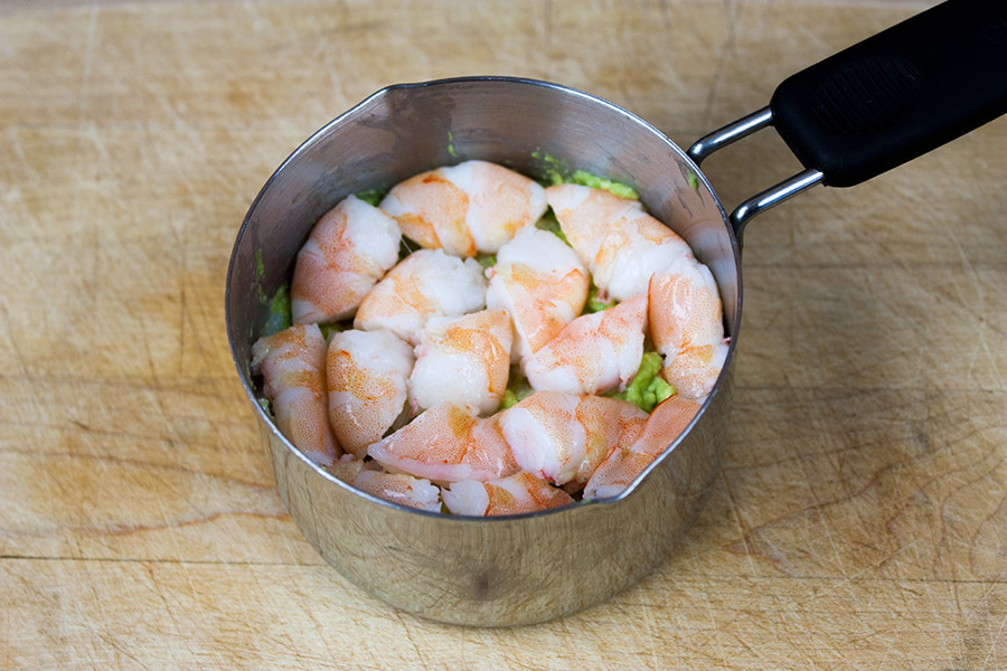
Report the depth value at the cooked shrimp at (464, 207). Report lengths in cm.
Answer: 30.1 cm
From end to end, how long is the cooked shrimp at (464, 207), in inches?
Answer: 1.2 in
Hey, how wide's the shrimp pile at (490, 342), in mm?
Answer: 82 mm
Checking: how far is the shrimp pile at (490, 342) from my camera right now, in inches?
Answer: 11.1 in
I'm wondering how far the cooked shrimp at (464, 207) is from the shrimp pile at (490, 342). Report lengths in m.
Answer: 0.032 m
